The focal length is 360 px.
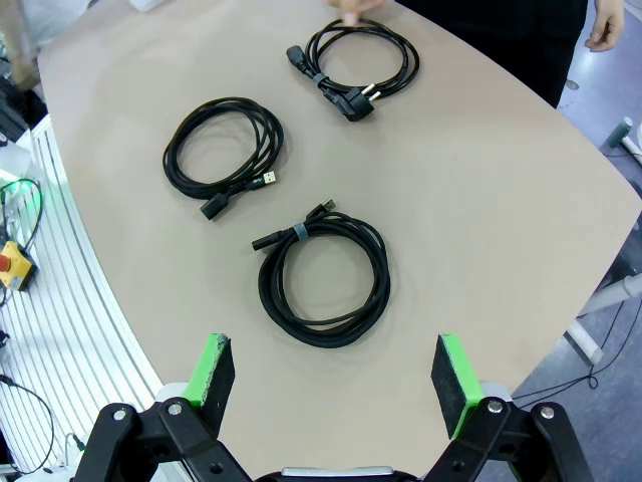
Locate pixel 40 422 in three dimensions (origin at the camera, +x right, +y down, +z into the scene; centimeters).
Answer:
(-55.6, 34.5, 49.7)

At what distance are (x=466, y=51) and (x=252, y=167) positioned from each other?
0.353 meters

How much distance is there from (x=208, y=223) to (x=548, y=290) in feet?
1.276

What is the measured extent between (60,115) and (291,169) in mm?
505

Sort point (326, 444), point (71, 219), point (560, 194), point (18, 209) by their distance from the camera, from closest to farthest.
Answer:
point (326, 444), point (560, 194), point (71, 219), point (18, 209)

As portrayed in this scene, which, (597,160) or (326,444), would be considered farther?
(597,160)

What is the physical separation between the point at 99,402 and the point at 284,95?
1.888ft

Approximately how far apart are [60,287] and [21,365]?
0.208 meters

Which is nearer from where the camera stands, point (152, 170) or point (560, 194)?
point (560, 194)

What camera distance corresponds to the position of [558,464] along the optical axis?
0.200 ft

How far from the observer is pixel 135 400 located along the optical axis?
1.624ft

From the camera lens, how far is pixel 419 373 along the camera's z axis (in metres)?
0.327

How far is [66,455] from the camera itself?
0.467m

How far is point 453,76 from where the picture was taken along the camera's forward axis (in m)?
0.433

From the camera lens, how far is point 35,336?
557 millimetres

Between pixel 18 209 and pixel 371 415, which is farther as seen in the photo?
pixel 18 209

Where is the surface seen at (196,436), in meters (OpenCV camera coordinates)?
(-0.031, 0.046, 0.077)

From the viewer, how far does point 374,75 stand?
44.7cm

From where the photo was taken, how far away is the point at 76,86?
552 millimetres

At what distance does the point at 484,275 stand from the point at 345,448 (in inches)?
8.74

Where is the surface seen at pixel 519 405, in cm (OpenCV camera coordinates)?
(68.6, 54.8, 104.7)

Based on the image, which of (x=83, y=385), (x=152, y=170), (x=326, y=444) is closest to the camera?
(x=326, y=444)

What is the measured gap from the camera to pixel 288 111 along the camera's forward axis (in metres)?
0.443
